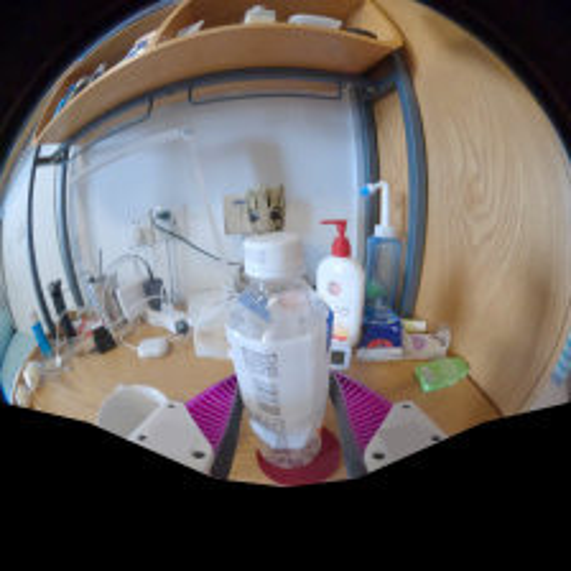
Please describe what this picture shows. A gripper with magenta fingers is positioned around a clear plastic bottle with a white cap on a wooden desk, with toiletries, cables and a shelf in the background.
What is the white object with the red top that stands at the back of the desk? A pump bottle
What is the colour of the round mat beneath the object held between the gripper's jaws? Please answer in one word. Red
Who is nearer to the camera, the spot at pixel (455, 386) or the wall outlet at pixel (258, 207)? The spot at pixel (455, 386) is nearer the lens.
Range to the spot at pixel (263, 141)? 36.0 cm.
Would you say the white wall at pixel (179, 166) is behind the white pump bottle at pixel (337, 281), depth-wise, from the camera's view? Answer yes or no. Yes
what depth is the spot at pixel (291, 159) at Estimated at 37.9 cm.
